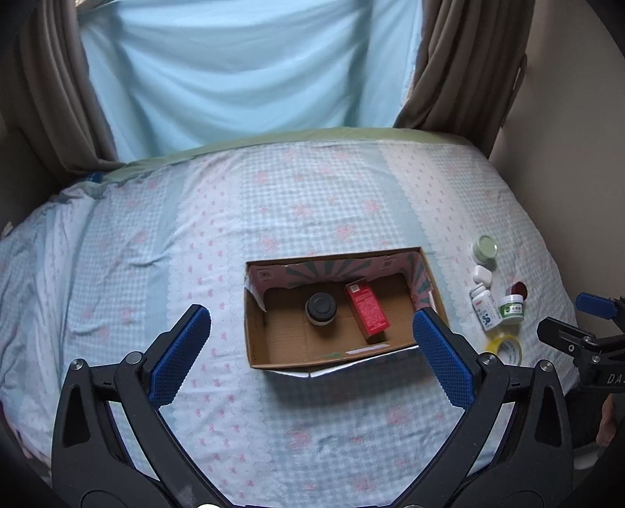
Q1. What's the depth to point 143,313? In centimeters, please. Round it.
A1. about 41 centimeters

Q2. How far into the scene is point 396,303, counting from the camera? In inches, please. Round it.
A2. about 18 inches

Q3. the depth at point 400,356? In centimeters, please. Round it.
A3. about 39 centimeters

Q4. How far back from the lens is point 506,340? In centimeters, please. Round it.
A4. about 36 centimeters

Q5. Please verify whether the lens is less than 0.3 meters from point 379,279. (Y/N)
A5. N

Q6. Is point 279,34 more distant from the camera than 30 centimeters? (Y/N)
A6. Y

